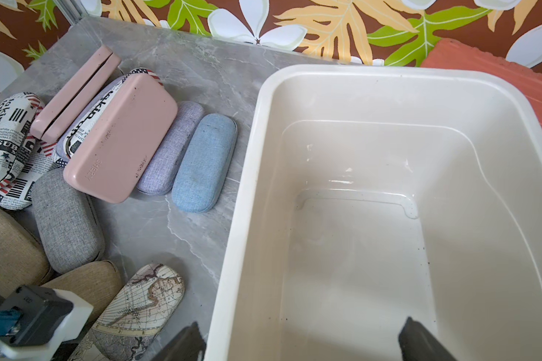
- Would the gripper have to move left or right to meet the tub at pixel (382, 72)?
A) right
B) left
- A) right
- Moving forward 8 cm along where it's aimed, does the hand stay short of the tub at pixel (382, 72)?
A) Yes
B) No
- A) Yes
